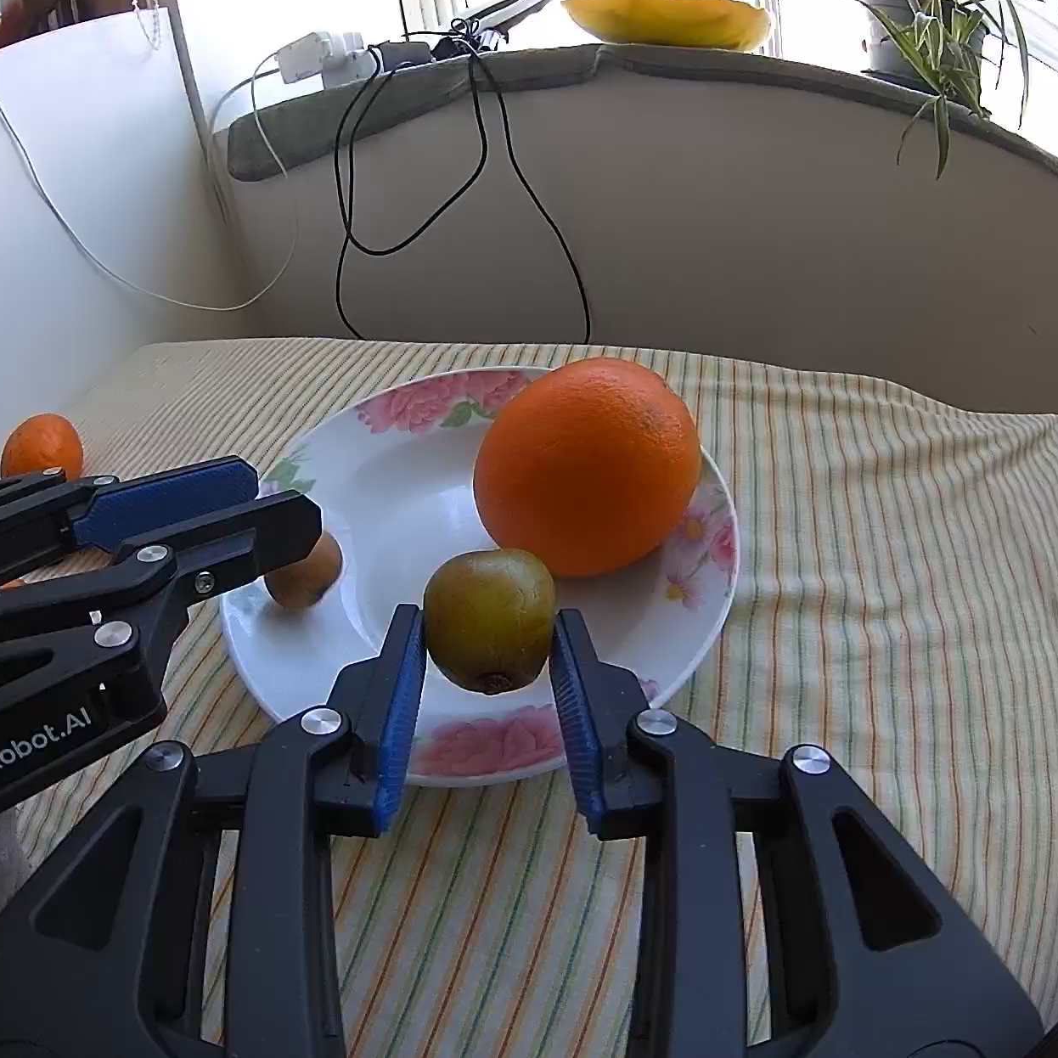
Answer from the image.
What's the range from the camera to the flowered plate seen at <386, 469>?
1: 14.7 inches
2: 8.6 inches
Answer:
2
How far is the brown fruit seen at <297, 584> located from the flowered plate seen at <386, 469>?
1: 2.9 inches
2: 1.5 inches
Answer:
1
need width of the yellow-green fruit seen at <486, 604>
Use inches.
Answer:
1.0 inches
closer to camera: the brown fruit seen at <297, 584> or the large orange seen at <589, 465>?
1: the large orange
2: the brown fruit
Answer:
1
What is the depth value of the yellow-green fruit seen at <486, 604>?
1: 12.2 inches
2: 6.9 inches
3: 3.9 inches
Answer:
3
